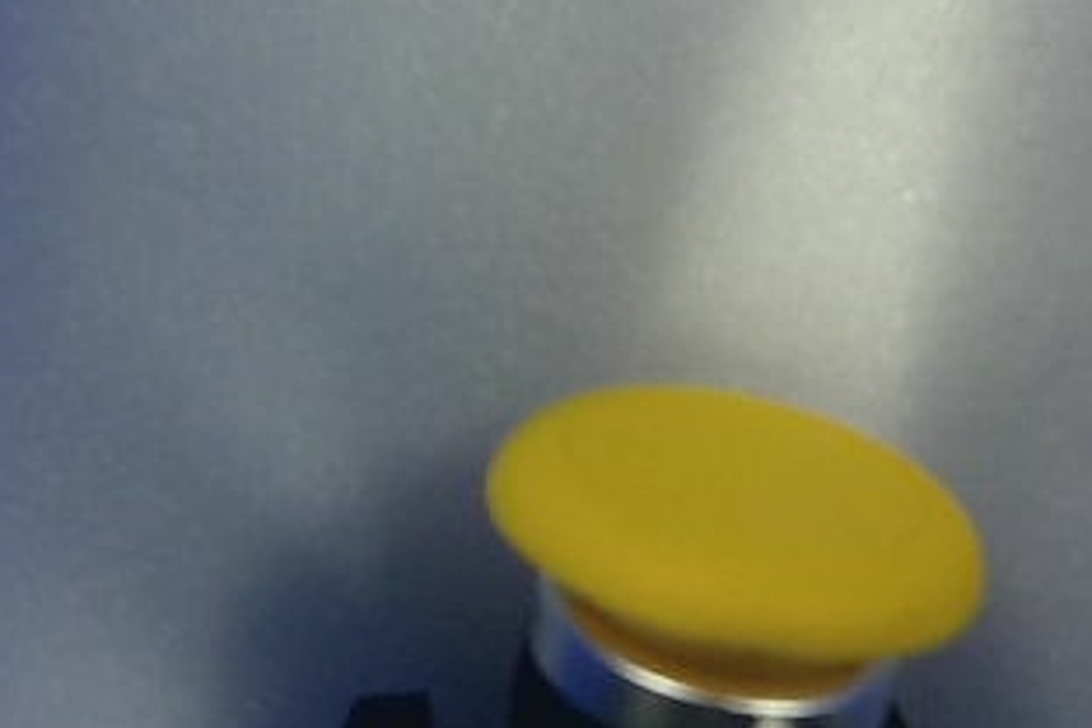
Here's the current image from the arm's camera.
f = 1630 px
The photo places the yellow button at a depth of 0.130 metres.
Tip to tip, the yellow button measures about 0.041 metres.
